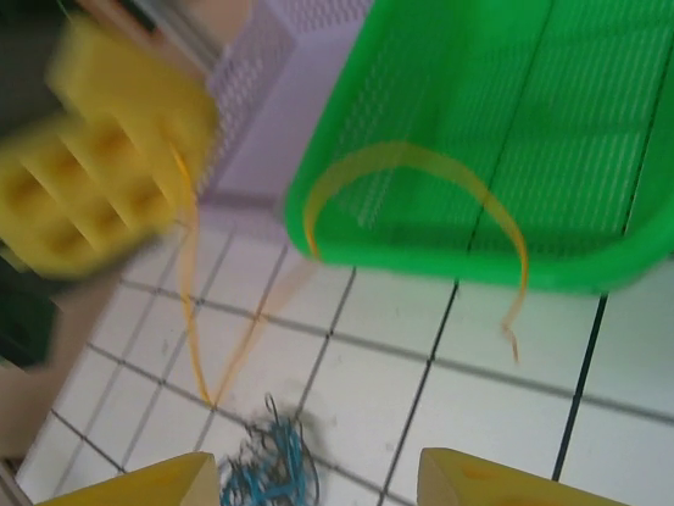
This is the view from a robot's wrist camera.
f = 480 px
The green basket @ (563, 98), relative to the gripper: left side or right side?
Hmm, right.
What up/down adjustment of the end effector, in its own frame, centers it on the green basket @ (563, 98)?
You'd move 4.5 cm up.
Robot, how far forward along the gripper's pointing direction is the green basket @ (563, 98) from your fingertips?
Roughly 34.5 cm ahead of the tips.
